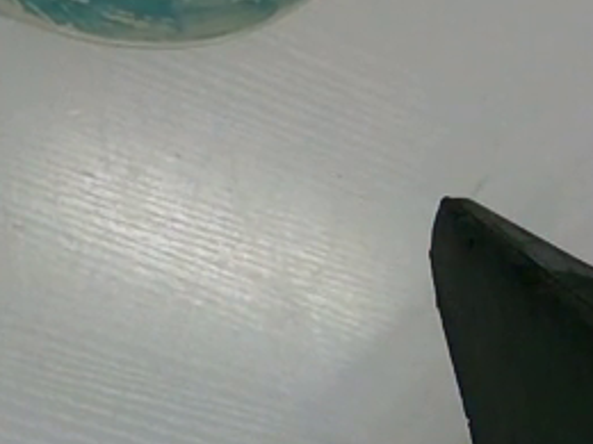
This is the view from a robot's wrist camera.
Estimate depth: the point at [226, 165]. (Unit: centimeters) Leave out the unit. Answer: 34.5
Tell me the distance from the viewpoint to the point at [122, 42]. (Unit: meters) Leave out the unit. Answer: 0.289
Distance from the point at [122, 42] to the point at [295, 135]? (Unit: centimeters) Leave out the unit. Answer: 9.2
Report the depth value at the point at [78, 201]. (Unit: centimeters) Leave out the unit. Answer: 32.1
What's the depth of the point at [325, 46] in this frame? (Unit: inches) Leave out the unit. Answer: 14.1
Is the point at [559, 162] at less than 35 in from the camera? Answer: Yes
